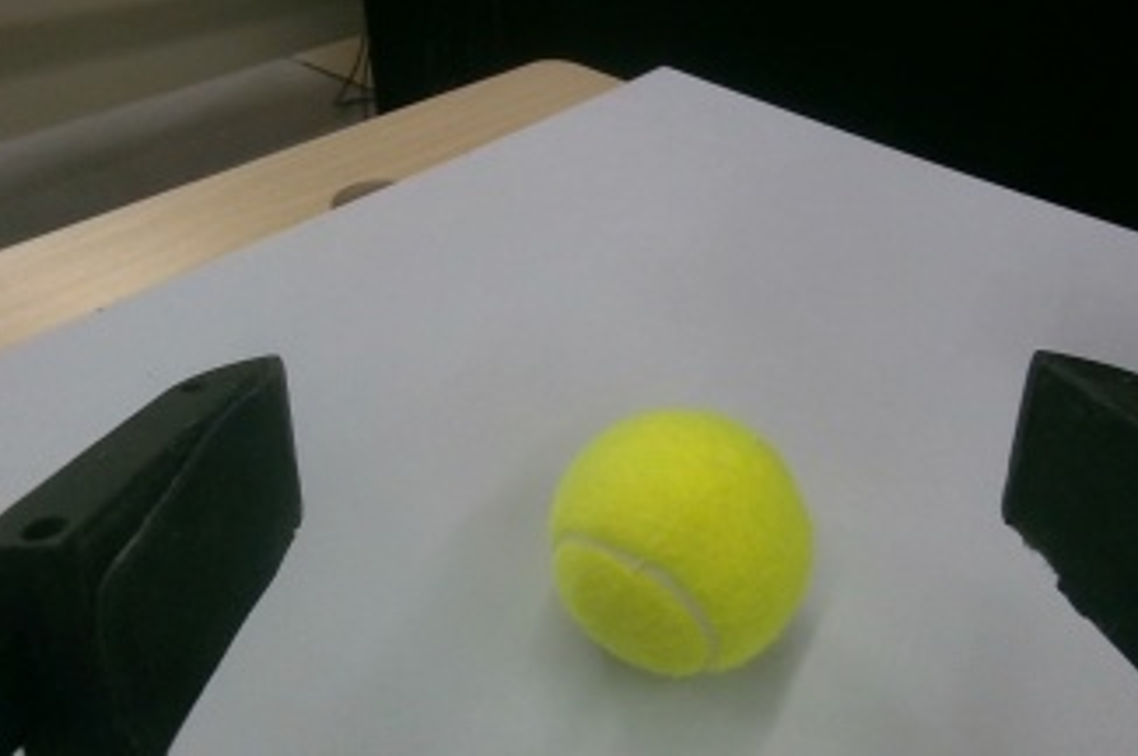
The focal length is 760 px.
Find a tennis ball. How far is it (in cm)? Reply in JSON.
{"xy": [681, 523], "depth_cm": 17.1}
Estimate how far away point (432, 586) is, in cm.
21.8
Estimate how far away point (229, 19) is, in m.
1.414
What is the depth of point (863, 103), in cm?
85.4
